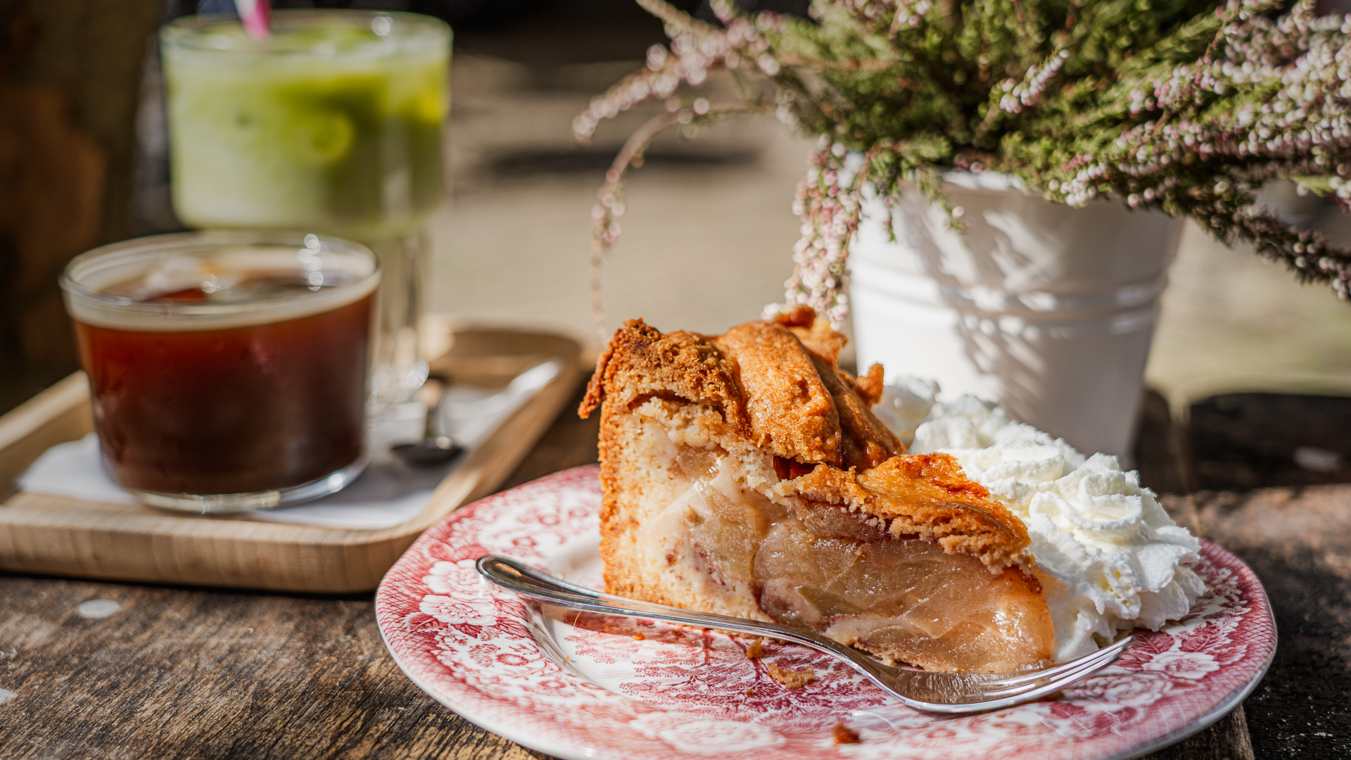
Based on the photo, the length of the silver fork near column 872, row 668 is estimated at 14.1 cm.
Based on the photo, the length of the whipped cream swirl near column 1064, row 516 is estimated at 8.5 cm.
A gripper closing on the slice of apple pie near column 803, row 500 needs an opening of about 6.8 cm.
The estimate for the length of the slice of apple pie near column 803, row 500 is 12.5 cm.
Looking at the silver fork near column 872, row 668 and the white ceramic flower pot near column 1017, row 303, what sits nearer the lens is the silver fork.
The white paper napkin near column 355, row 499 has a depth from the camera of 44.2 cm.
